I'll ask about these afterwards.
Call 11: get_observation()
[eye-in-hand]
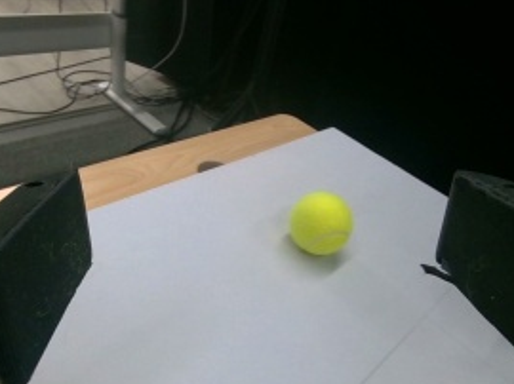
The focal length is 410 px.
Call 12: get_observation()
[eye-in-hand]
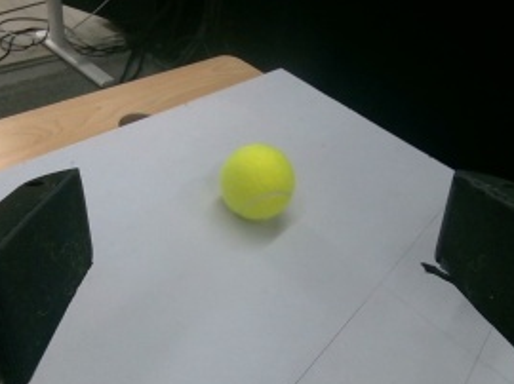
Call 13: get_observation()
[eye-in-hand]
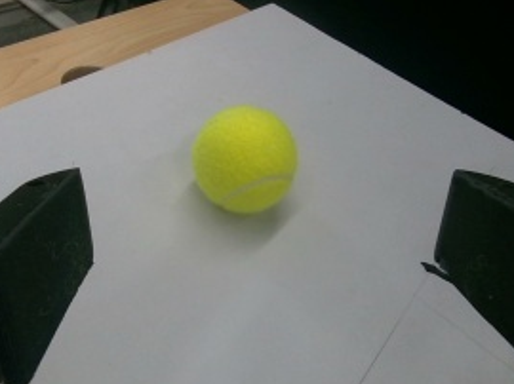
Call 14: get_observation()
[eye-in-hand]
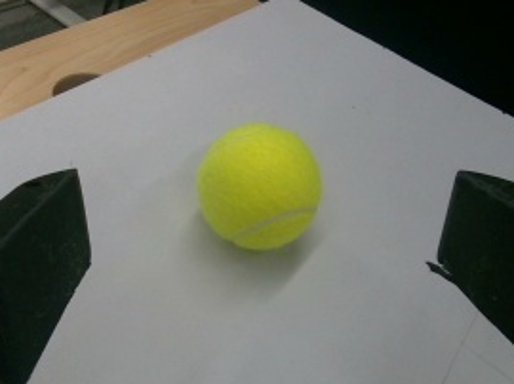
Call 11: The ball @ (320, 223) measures 7 centimeters across.
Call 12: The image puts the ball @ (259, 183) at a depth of 34 centimeters.
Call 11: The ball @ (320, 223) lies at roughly 41 centimeters from the camera.
